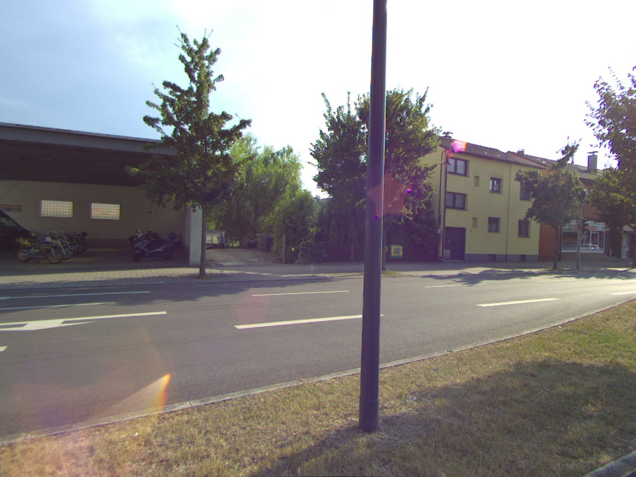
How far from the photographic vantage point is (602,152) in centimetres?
730

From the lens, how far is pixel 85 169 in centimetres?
2620

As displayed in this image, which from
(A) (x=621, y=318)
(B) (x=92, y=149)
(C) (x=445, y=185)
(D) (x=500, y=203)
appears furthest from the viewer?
(D) (x=500, y=203)

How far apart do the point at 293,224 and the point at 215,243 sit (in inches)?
269

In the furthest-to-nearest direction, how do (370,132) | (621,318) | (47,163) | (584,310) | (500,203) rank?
(500,203), (47,163), (584,310), (621,318), (370,132)

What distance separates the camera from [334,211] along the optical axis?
1039 inches

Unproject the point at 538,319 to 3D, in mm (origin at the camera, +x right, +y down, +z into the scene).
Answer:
(4204, 1478, 7205)

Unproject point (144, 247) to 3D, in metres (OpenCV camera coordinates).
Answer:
(-8.09, 0.40, 18.84)

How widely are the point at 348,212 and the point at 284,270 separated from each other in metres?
12.9

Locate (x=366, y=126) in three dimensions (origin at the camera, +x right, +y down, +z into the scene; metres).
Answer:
(0.34, -0.75, 2.71)

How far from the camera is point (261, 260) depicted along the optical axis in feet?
64.4

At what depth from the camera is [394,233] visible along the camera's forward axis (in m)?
23.7

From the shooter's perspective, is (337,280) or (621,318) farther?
(337,280)

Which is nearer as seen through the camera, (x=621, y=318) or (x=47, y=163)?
(x=621, y=318)

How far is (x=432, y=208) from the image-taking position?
83.6ft

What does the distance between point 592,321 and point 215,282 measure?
10018mm

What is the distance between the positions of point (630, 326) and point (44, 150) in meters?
22.2

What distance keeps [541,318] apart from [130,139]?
16085mm

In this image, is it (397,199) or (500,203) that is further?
(500,203)

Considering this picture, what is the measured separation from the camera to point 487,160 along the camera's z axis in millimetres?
27006

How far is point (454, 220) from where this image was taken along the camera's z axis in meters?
25.7

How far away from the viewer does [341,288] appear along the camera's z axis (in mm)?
11629

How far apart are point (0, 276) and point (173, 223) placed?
2292 cm
